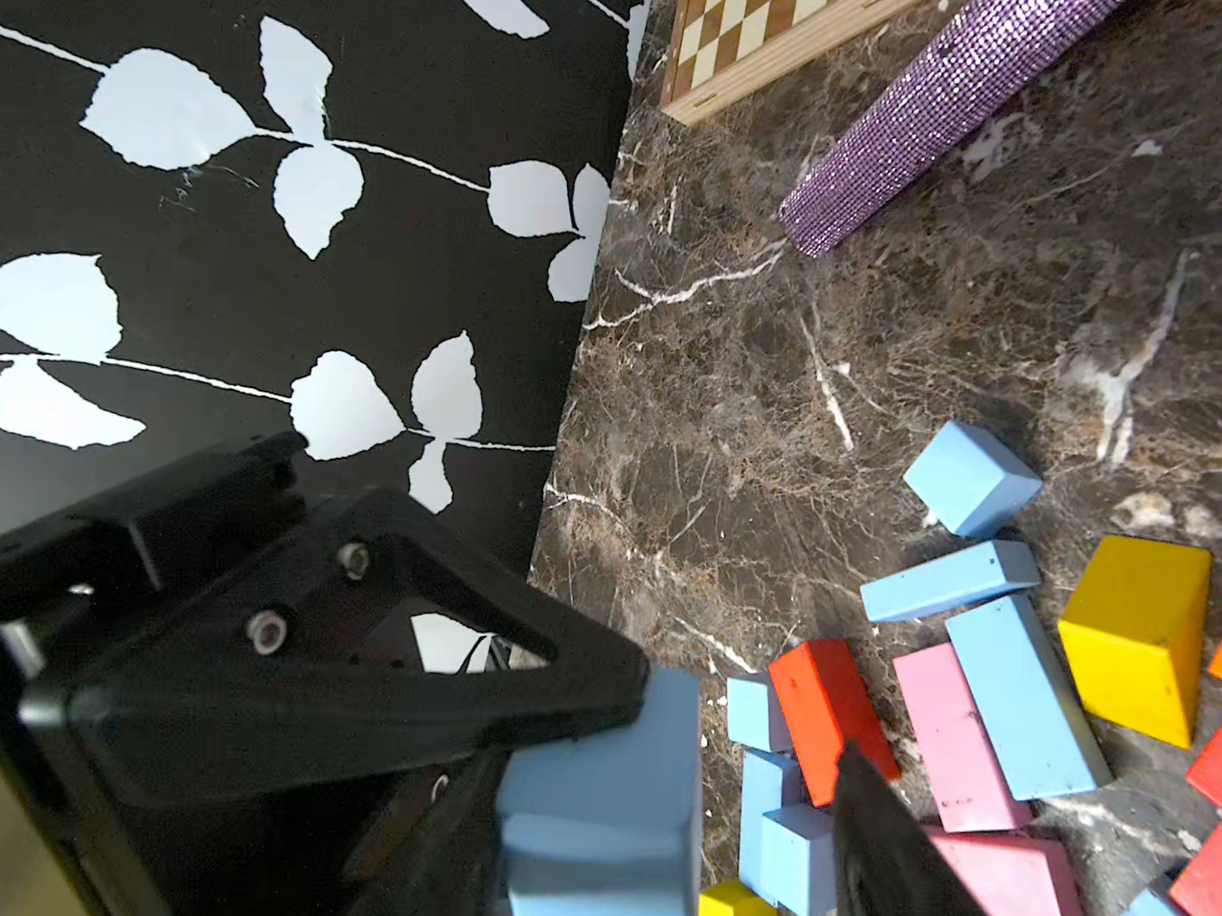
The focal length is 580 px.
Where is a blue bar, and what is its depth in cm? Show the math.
Location: (603, 810)
Opposite edges: (496, 804), (700, 804)
Span in the image = 700 - 496 = 204 px
True span: about 2.9 cm
Distance from the camera = focal length * true span / span in the image = 580 * 2.9 / 204 = 8.2 cm
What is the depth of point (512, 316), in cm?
60.6
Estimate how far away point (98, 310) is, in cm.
45.1
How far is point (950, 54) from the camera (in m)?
0.24
